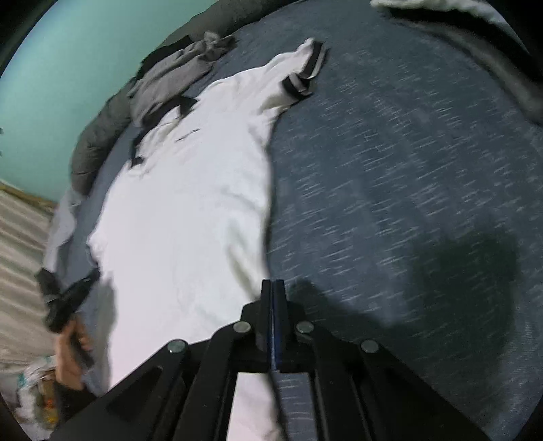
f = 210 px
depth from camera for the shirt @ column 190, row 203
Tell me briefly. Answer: Along the camera's viewing axis, the shirt @ column 190, row 203 is 23 cm out.
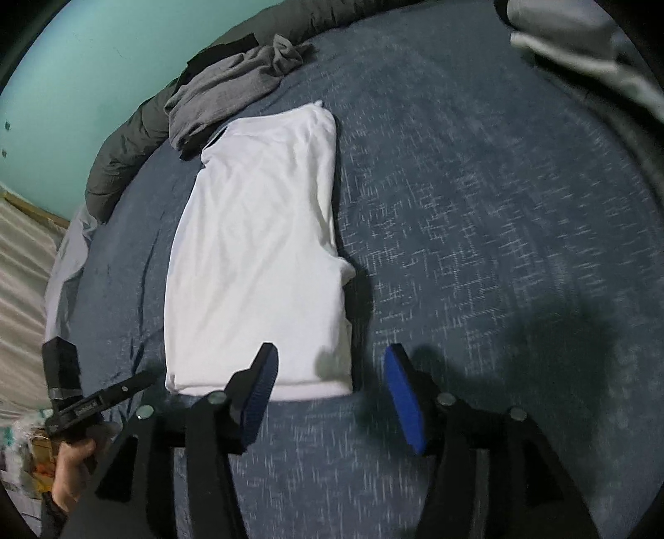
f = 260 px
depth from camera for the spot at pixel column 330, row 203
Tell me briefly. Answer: Along the camera's viewing axis, the spot at pixel column 330, row 203 is 21 cm out.
